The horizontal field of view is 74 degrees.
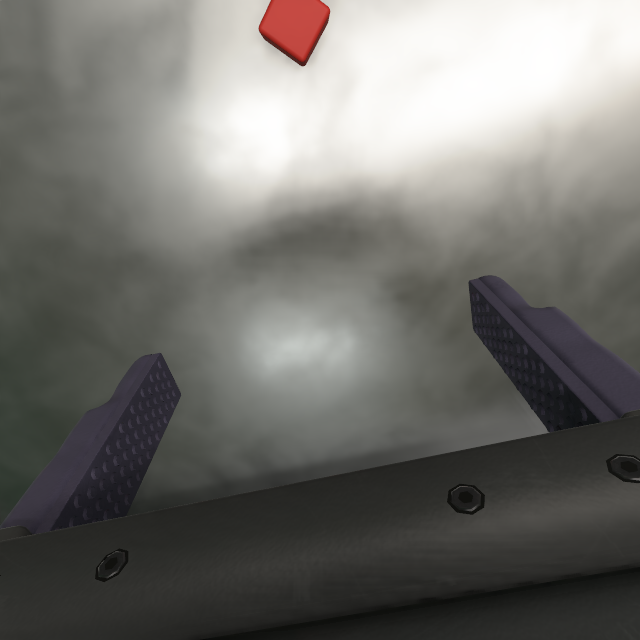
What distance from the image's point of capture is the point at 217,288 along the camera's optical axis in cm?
26.2

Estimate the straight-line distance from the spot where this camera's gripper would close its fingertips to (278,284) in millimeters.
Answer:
116

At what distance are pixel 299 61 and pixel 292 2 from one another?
22 mm

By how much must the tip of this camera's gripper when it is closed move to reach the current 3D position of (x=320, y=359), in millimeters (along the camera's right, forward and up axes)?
(2, 134, -19)

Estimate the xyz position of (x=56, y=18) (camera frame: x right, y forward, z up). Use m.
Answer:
(-0.125, 0.200, 0.143)

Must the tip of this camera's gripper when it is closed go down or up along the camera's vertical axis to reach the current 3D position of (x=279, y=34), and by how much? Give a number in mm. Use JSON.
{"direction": "up", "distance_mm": 132}

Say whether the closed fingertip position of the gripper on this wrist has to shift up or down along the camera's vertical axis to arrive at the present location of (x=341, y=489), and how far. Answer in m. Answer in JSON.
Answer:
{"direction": "down", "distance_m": 0.017}

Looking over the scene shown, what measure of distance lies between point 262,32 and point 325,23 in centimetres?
2.8

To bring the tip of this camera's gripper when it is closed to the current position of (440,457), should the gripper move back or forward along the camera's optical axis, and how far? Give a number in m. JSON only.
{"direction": "back", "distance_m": 0.090}

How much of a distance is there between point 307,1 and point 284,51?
0.021m

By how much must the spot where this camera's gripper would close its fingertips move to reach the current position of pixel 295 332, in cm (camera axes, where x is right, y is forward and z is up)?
(-1.5, 12.5, -0.1)

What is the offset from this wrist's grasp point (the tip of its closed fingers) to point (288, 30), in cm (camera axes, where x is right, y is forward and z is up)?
(-1.2, 3.1, 13.4)

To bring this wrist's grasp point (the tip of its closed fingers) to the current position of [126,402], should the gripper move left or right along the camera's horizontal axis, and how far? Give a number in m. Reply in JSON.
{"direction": "left", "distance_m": 0.057}

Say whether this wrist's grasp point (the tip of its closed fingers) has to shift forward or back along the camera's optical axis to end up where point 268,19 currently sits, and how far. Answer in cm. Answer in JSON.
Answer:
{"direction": "forward", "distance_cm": 2.9}

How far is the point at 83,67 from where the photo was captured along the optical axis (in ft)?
0.684

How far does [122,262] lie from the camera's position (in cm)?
25.4

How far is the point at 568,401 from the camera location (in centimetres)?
8.8

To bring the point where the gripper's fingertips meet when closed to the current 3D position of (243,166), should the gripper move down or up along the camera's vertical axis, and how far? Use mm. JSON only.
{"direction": "up", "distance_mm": 92}

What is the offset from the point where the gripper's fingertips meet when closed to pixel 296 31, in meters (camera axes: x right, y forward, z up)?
(-0.009, 0.031, 0.133)

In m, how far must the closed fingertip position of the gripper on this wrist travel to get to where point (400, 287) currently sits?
0.127
